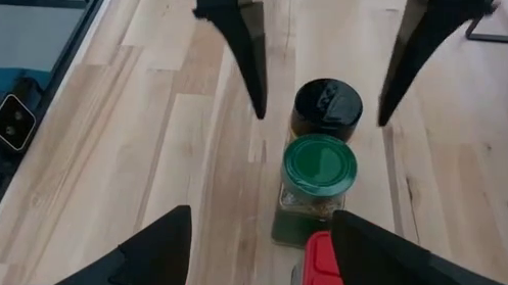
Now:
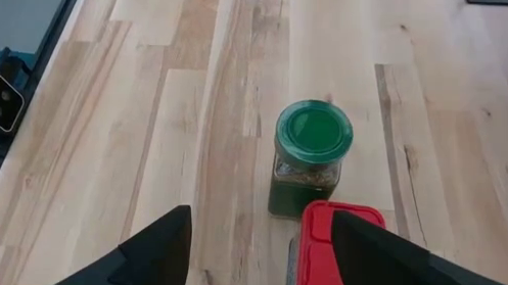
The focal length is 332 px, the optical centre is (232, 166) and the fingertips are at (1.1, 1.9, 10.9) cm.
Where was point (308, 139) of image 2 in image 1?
[314, 172]
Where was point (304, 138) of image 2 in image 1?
[310, 170]
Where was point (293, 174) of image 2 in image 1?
[298, 204]
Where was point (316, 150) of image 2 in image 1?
[321, 183]
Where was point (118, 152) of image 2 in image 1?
[124, 174]
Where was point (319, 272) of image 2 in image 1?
out of view
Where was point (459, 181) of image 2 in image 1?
[460, 213]
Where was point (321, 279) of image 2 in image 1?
out of view
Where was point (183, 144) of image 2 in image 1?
[189, 167]
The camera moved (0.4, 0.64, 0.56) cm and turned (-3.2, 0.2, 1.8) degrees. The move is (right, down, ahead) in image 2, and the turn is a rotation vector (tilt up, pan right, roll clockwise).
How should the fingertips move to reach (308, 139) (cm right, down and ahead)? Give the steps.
In image 1: (314, 172)
Lens distortion: small
With the camera's turn undone = (314, 172) rotated by (3.2, -0.2, -1.8) degrees = (313, 151)
Shift in y = 151 - 139 = 12 px
Pixels from centre = 151 - 166 = -15 px
Depth = (focal length · move down - pixels from centre · move ahead) / shift = (332 · 0.64 - (-15) · 0.56) / 12 = (212.48 - (-8.4)) / 12 = 220.88 / 12 = 18.4 cm
Right of the camera = (x - centre x) · depth / focal length = (308 - 232) · 18.4 / 332 = 4.2 cm
Down from the camera = (y - centre y) · depth / focal length = (139 - 166) · 18.4 / 332 = -1.5 cm
Offset = (right, down, depth) - fingertips = (4.2, -1.5, 18.4) - (1.1, 1.9, 10.9) = (3.1, -3.4, 7.5) cm
Would closing now pinch that exact spot? no
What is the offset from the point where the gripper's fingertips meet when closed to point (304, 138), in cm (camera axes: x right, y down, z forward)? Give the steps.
In image 1: (310, 170)
Lens distortion: small
With the camera's turn undone = (310, 170) rotated by (3.2, -0.2, -1.8) degrees = (309, 149)
Shift in y = 149 - 138 = 11 px
Pixels from centre = 149 - 166 = -17 px
Depth = (focal length · move down - pixels from centre · move ahead) / shift = (332 · 0.64 - (-17) · 0.56) / 11 = (212.48 - (-9.52)) / 11 = 222 / 11 = 20.2 cm
Right of the camera = (x - centre x) · depth / focal length = (304 - 232) · 20.2 / 332 = 4.4 cm
Down from the camera = (y - centre y) · depth / focal length = (138 - 166) · 20.2 / 332 = -1.7 cm
Offset = (right, down, depth) - fingertips = (4.4, -1.7, 20.2) - (1.1, 1.9, 10.9) = (3.3, -3.6, 9.3) cm
Would closing now pinch that exact spot? no
